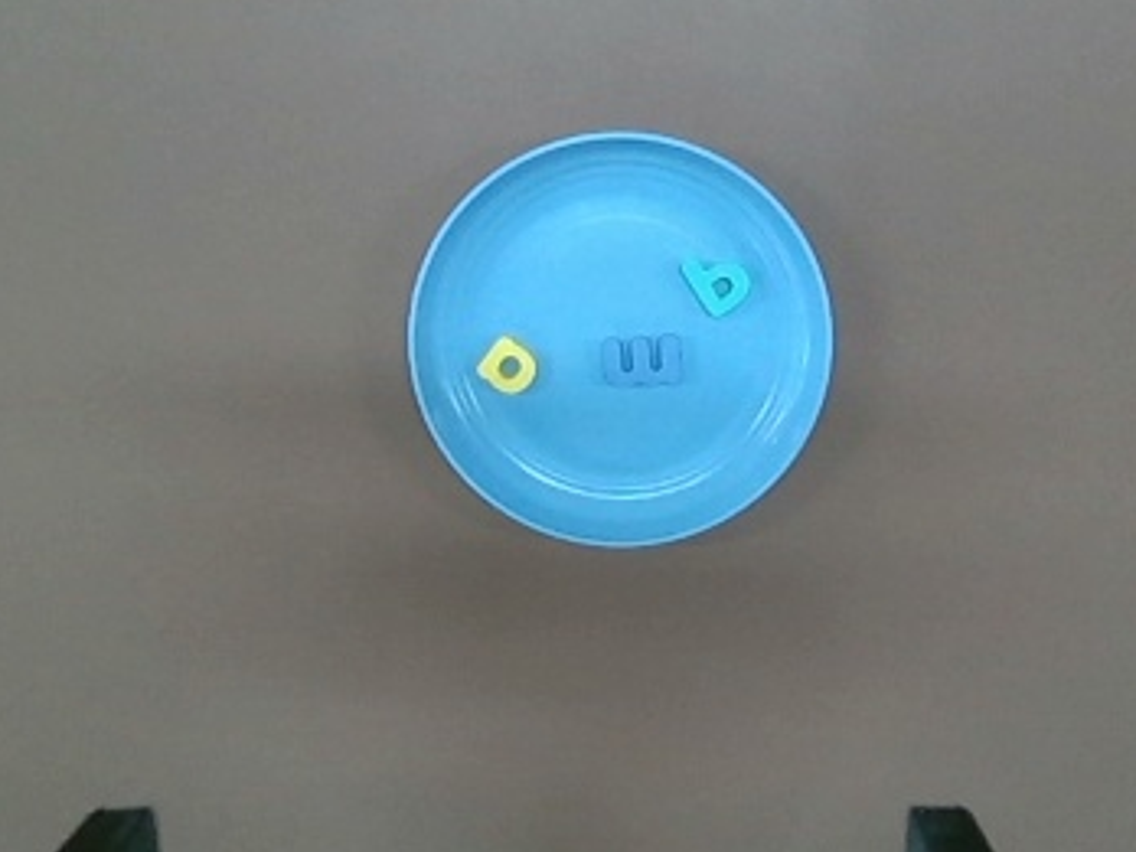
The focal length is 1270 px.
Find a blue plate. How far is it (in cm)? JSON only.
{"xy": [618, 301], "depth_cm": 60.9}
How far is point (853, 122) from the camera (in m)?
0.597
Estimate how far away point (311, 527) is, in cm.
64.0
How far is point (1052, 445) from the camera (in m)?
0.628
